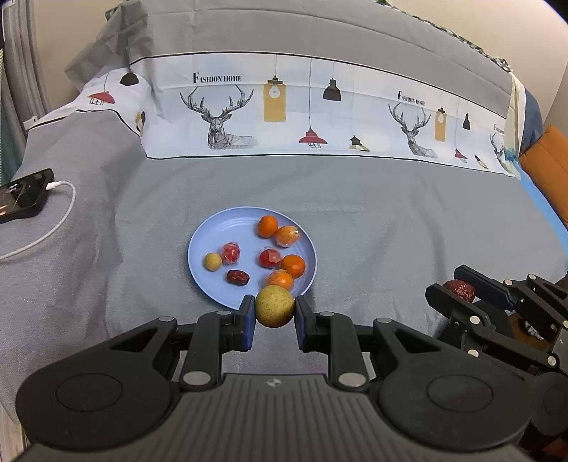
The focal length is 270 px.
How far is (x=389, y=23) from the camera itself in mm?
541

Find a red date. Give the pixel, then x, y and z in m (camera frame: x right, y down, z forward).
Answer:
(238, 277), at (-0.055, 0.058, 0.370)

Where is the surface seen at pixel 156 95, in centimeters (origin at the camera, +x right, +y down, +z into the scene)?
(-30.5, -35.7, 55.2)

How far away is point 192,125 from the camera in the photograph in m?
0.608

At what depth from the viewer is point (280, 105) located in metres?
0.646

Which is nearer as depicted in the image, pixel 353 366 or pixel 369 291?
pixel 353 366

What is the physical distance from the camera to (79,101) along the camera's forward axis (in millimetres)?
379

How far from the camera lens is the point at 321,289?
1.293 ft

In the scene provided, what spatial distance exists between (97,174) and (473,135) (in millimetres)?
1216

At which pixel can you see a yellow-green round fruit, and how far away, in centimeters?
(275, 306), 12.7 centimeters

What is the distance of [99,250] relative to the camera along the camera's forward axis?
12.27 inches

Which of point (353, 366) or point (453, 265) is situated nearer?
point (353, 366)

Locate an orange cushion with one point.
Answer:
(547, 160)

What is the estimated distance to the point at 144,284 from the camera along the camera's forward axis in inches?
13.89

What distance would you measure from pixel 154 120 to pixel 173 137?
75 mm

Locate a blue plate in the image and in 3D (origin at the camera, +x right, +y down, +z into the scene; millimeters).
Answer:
[213,235], at (-103, -2, 423)

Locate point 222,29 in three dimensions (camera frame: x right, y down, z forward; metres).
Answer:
(-0.134, -0.514, 0.497)

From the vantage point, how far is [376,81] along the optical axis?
25.64 inches

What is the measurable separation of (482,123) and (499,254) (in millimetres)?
662

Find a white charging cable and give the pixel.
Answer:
(53, 227)

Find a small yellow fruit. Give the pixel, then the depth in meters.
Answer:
(212, 262), 0.379 meters

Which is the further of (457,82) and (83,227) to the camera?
(457,82)

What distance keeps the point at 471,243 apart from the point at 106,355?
0.676m
